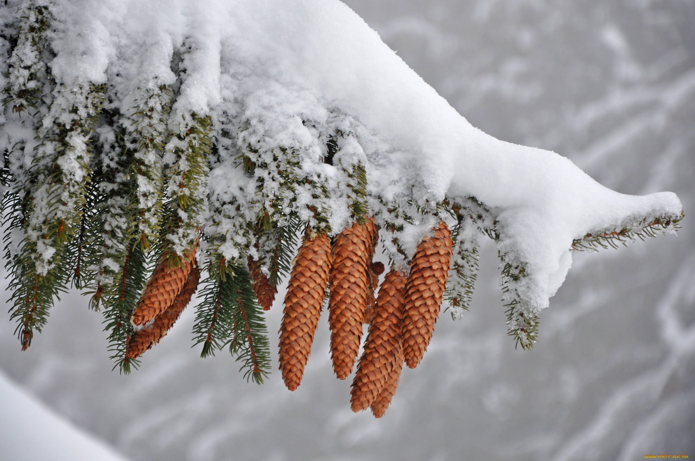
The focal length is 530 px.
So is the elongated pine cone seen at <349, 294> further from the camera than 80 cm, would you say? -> No
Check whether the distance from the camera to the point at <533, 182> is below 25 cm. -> No
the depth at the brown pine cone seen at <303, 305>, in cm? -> 41.1
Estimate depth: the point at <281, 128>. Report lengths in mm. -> 436
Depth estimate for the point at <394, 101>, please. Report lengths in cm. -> 46.3
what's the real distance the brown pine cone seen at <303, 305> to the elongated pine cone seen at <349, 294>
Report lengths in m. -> 0.037
